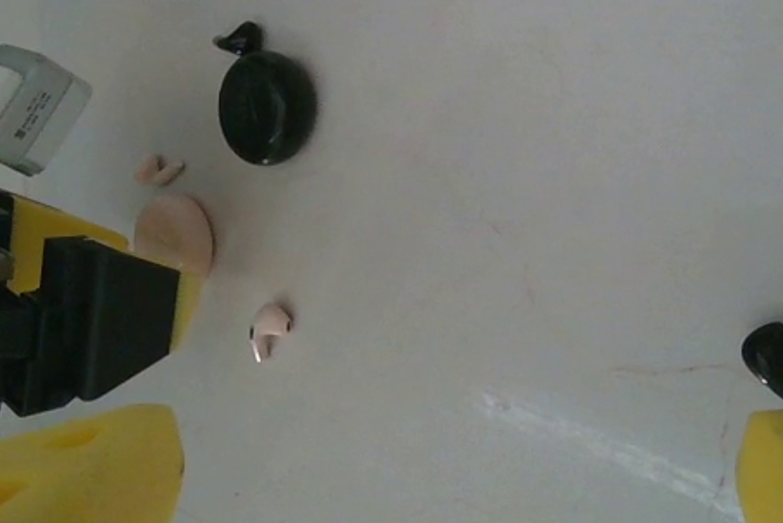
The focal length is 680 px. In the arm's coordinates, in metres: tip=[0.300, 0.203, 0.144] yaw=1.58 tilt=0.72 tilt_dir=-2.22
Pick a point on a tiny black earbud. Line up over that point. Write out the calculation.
Tiny black earbud: pixel (773, 351)
Going straight down, the gripper lands at: (708, 291)
Error right in the image ≈ 0.020 m
Error up in the image ≈ -0.013 m
Image right, in the arm's axes = (cos(yaw), sin(yaw)) = (cos(1.58), sin(1.58)) = (-0.009, 1.000)
Image up, in the arm's axes = (-sin(yaw), cos(yaw)) = (-1.000, -0.009)
Move = error right × image right + error up × image up = 0.020 × (-0.009, 1.000) + (-0.013) × (-1.000, -0.009) = (0.013, 0.020) m
Goal = tip + move = (0.300, 0.203) + (0.013, 0.020) = (0.313, 0.223) m
Distance to move = √(0.013² + 0.020²) = 0.024 m
Lined up before moving (within 0.02 m)? 0.024 ≥ 0.02, so no
